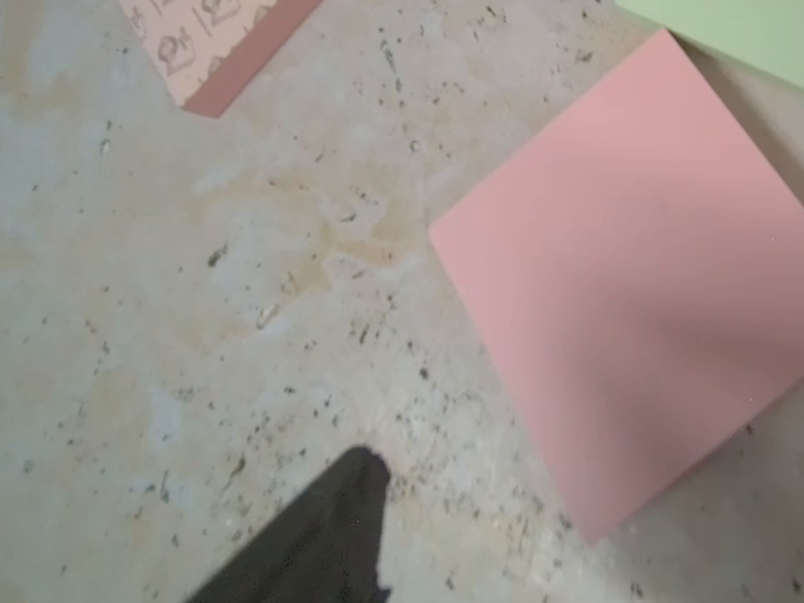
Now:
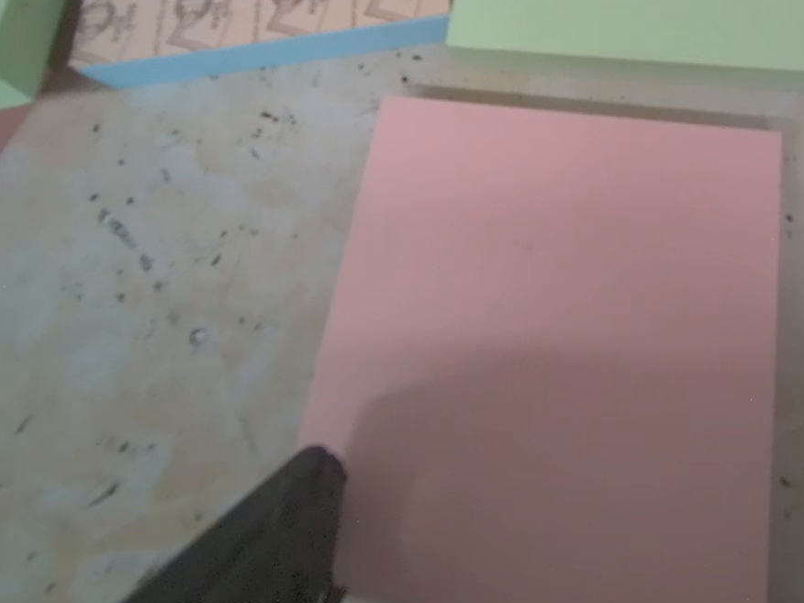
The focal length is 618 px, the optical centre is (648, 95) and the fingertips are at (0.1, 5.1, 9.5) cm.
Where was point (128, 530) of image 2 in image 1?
[355, 245]
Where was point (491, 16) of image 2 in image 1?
out of view
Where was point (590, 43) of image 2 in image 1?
[719, 38]
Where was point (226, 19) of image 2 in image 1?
out of view
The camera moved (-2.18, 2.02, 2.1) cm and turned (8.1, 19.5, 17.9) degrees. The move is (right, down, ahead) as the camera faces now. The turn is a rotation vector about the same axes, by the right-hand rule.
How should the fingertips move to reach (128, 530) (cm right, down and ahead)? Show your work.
Same point in image 1: (355, 245)
Lens distortion: small, but non-square pixels can throw off triangulation
Depth ≈ 10.5 cm
Right of the camera ≈ -8.9 cm
Down from the camera ≈ 6.9 cm
From the fingertips = (right, down, depth) - fingertips = (-8.9, 6.9, 10.5) - (0.1, 5.1, 9.5) = (-9.0, 1.8, 1.0) cm
Would closing now pinch that exact spot? no
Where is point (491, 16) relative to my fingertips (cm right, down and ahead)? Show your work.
Same point in image 1: out of view, so can't triangulate
Depth ≈ 12.2 cm
Right of the camera ≈ -3.1 cm
Down from the camera ≈ -1.4 cm
From the fingertips = (right, down, depth) - fingertips = (-3.1, -1.4, 12.2) - (0.1, 5.1, 9.5) = (-3.2, -6.5, 2.7) cm
Would closing now pinch that exact spot? no
